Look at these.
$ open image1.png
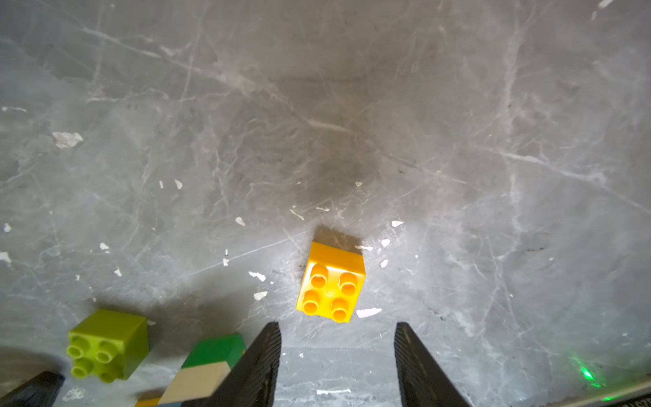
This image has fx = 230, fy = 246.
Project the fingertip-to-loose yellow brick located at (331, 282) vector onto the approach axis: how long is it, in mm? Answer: ~31 mm
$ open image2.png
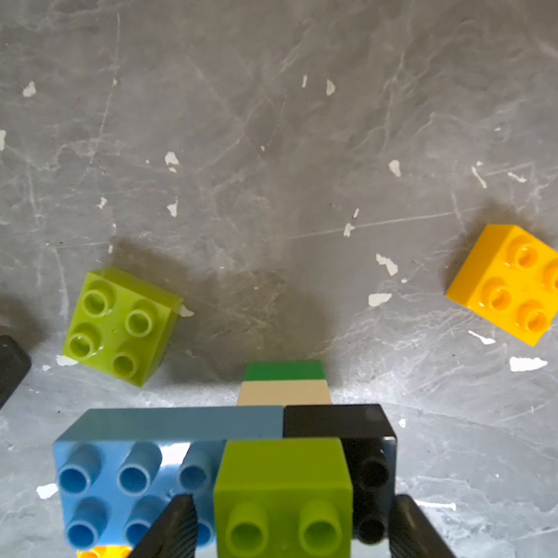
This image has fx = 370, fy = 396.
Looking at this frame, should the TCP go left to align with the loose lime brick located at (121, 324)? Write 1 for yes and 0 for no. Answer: 1
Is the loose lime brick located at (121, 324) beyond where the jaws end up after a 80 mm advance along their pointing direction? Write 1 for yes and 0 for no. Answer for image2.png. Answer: 0
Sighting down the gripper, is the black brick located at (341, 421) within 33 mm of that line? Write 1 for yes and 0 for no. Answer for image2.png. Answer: 1
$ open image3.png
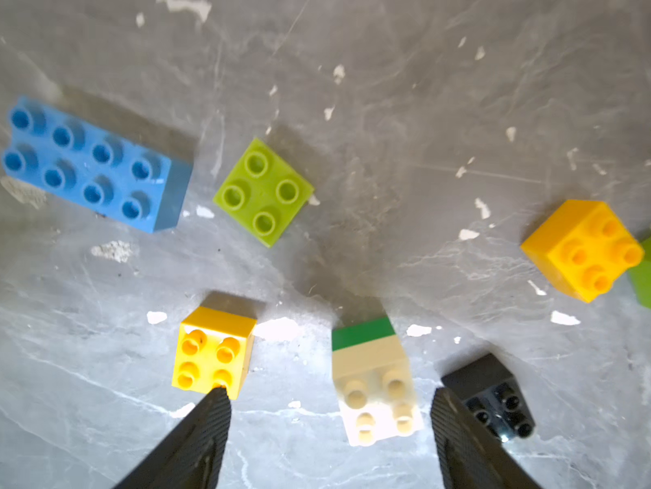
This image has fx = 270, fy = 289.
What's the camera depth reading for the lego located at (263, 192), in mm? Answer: ~118 mm
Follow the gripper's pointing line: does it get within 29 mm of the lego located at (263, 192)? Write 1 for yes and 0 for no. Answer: 0
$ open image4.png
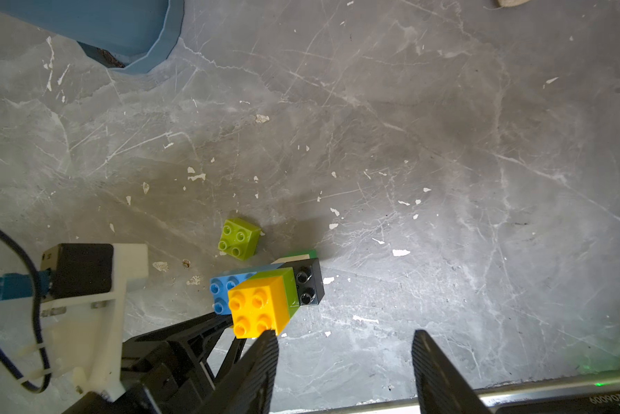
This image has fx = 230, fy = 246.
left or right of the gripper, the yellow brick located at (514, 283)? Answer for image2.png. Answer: Right
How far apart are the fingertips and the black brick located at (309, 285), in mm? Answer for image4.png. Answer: ~97 mm
